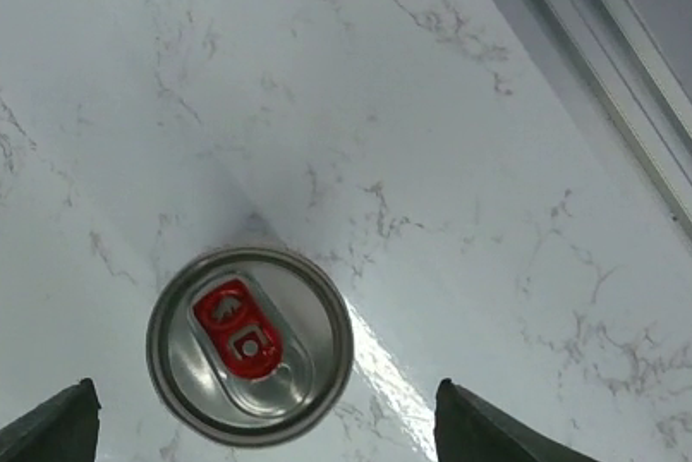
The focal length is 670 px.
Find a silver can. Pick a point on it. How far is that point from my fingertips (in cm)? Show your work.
Where the fingertips would meet: at (264, 401), depth ≈ 14.9 cm
Silver can: at (251, 330), depth ≈ 16.6 cm
Forward = object depth - fingertip depth = 16.6 - 14.9 = 1.7 cm
Right of the fingertips ≈ -0.3 cm
Down from the fingertips ≈ -1.5 cm
Distance = √(forward² + right² + down²) = √(1.7² + (-0.3)² + (-1.5)²) = 2.3 cm
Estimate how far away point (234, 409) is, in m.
0.169
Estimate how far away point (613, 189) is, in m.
0.297
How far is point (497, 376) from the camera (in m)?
0.305
